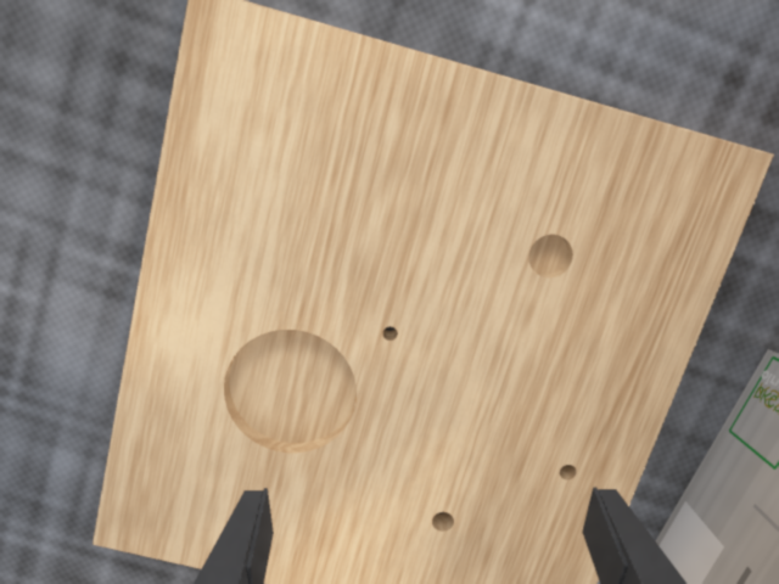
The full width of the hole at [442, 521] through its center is 0.7 cm.
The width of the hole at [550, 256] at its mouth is 1.2 cm.
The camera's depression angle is 76°.
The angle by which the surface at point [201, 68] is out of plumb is 90°.
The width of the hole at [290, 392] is 3.8 cm.
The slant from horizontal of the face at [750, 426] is 90°.
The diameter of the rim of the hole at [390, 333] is 0.4 cm.
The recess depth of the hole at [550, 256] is 0.5 cm.
